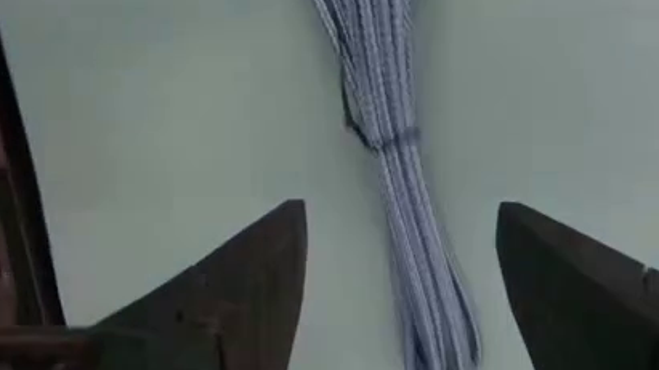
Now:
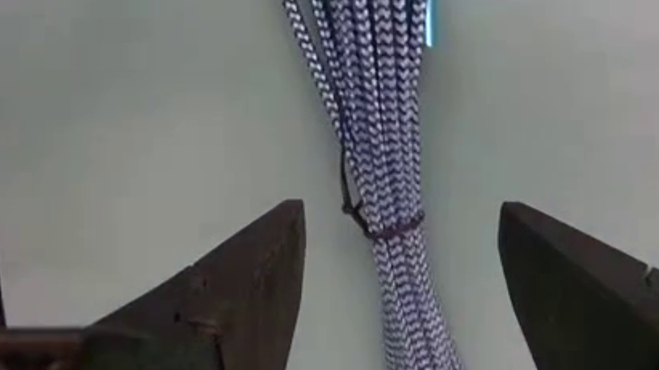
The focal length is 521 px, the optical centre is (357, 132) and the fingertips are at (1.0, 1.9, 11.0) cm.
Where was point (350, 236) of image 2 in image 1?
[353, 147]
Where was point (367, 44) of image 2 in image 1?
out of view
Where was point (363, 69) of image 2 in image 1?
out of view
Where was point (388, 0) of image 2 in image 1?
out of view
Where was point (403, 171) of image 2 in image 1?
[398, 92]
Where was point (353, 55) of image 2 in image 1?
out of view
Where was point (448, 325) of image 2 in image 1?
[445, 237]
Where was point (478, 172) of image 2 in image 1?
[469, 82]
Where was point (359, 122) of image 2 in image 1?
[357, 45]
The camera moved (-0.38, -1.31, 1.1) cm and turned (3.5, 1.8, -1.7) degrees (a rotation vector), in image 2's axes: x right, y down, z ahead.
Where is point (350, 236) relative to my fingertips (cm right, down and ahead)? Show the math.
Match in image 1: (353, 147)
Lens distortion: small
With the camera's turn undone = (353, 147) rotated by (-3.5, -1.8, 1.7) degrees = (336, 179)
Parallax in y = 179 - 236 = -57 px
Pixels from centre = 179 - 132 = 47 px
Depth = (focal length * move down - pixels from centre * move ahead) / parallax = (521 * (-1.31) - 47 * 1.1) / (-57) = (-682.51 - 51.7) / (-57) = -734.21 / (-57) = 12.9 cm
Right of the camera = (x - centre x) * depth / focal length = (350 - 357) * 12.9 / 521 = -0.2 cm
Down from the camera = (y - centre y) * depth / focal length = (236 - 132) * 12.9 / 521 = 2.6 cm
From the fingertips = (right, down, depth) - fingertips = (-0.2, 2.6, 12.9) - (1.0, 1.9, 11.0) = (-1.2, 0.7, 1.9) cm
Would the fingertips close on that exact spot? no
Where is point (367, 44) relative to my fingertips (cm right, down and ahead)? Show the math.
Match in image 1: out of view, so can't triangulate
Estimated depth ≈ 11.0 cm
Right of the camera = (x - centre x) * depth / focal length = (367 - 357) * 11.0 / 521 = 0.2 cm
Down from the camera = (y - centre y) * depth / focal length = (44 - 132) * 11.0 / 521 = -1.9 cm
From the fingertips = (right, down, depth) - fingertips = (0.2, -1.9, 11.0) - (1.0, 1.9, 11.0) = (-0.8, -3.8, 0.0) cm
Would the fingertips close on that exact spot? no
